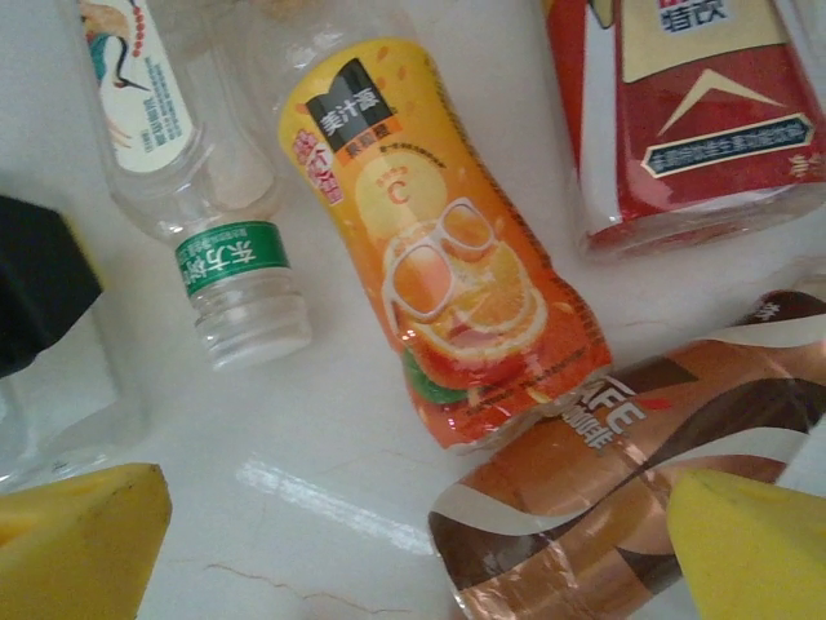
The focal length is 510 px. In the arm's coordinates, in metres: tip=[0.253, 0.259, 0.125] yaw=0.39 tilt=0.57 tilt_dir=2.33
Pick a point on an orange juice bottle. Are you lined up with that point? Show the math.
Orange juice bottle: at (439, 258)
Spot straight below the gripper: (459, 437)
Error right in the image: about -0.005 m
Error up in the image: about 0.052 m
Image right, in the arm's axes = (cos(yaw), sin(yaw)) = (cos(0.39), sin(0.39)) = (0.925, 0.380)
Image up, in the arm's axes = (-sin(yaw), cos(yaw)) = (-0.380, 0.925)
Move = error right * image right + error up * image up = -0.005 * (0.925, 0.380) + 0.052 * (-0.380, 0.925) = (-0.024, 0.046) m
Target = tip + move = (0.253, 0.259) + (-0.024, 0.046) = (0.229, 0.305) m
Distance to move = sqrt((-0.024)^2 + 0.046^2) = 0.052 m
Lined up (within 0.02 m)? 0.052 >= 0.02, so no
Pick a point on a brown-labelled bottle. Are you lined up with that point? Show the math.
Brown-labelled bottle: at (645, 491)
Spot straight below the gripper: (459, 437)
Error right in the image: about 0.051 m
Error up in the image: about -0.011 m
Image right, in the arm's axes = (cos(yaw), sin(yaw)) = (cos(0.39), sin(0.39)) = (0.925, 0.380)
Image up, in the arm's axes = (-sin(yaw), cos(yaw)) = (-0.380, 0.925)
Move = error right * image right + error up * image up = 0.051 * (0.925, 0.380) + (-0.011) * (-0.380, 0.925) = (0.051, 0.009) m
Target = tip + move = (0.253, 0.259) + (0.051, 0.009) = (0.304, 0.268) m
Distance to move = sqrt(0.051^2 + 0.009^2) = 0.052 m
Lined up (within 0.02 m)? 0.052 >= 0.02, so no
